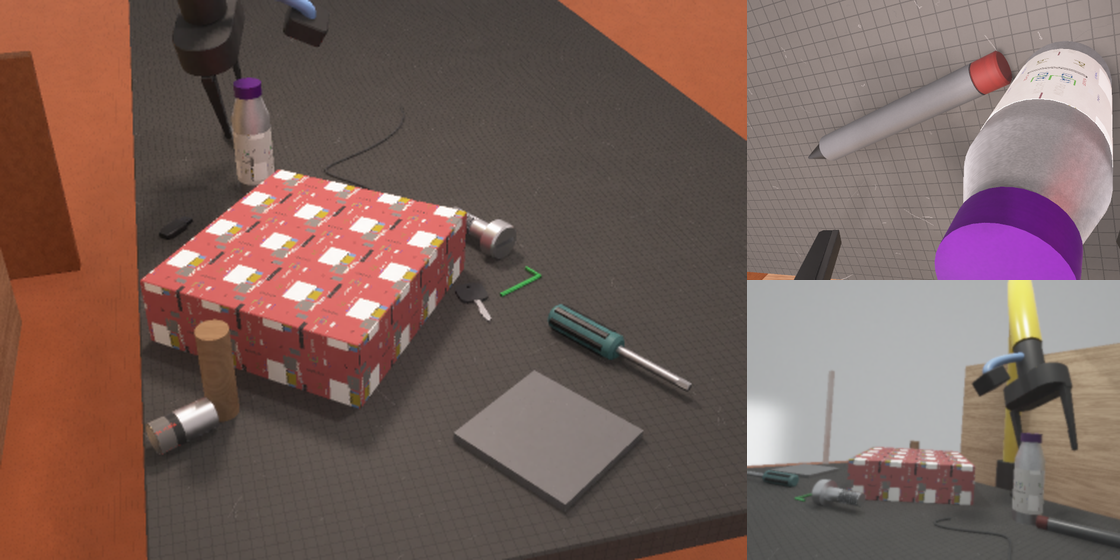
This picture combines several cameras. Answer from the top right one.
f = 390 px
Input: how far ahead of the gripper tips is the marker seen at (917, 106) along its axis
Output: Still 92 mm.
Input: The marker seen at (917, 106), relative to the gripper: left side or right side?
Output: It's left for the marker seen at (917, 106).
